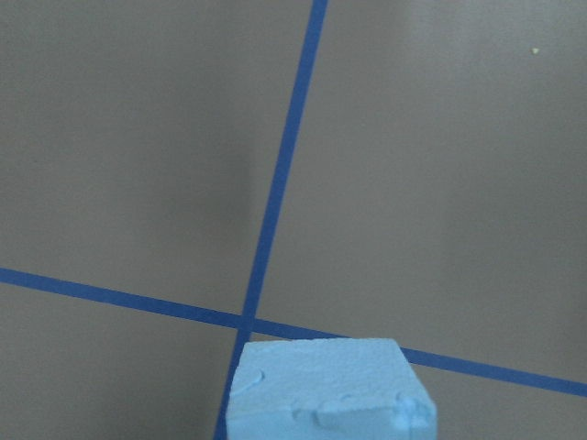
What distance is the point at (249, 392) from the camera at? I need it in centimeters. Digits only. 9.4
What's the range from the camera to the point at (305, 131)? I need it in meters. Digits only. 0.294
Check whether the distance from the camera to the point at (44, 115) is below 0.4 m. Yes.
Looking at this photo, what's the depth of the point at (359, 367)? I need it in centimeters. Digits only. 10.1
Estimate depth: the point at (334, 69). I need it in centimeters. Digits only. 29.2
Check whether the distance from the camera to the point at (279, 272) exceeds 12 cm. Yes.
